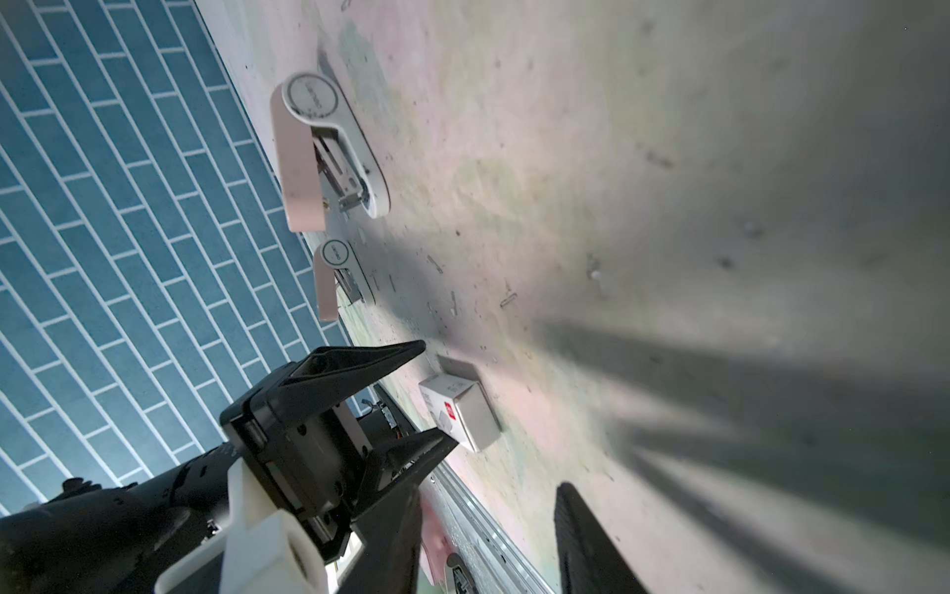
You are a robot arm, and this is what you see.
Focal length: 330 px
Locate a smaller-looking open stapler with one point.
(337, 258)
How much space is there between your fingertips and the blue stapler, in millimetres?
Not in frame
Sideways distance, fingertips to the box at (463, 416), in millimetres?
8 millimetres to the left
